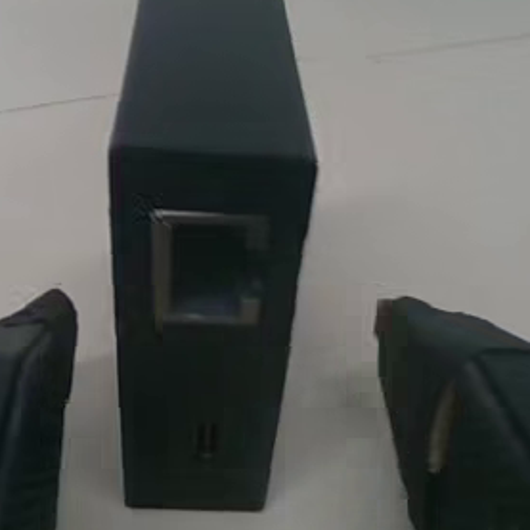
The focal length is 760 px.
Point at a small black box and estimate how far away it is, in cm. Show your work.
Location: (201, 295)
Endpoints: (113, 244), (303, 244)
Apparent size = 303 - 113 = 190 px
Physical size ≈ 2.0 cm
Depth = focal length · physical size / apparent size = 760 · 2.0 / 190 = 8.0 cm
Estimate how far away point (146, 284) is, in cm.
8.3
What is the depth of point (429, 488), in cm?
8.9
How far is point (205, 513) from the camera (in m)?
0.100
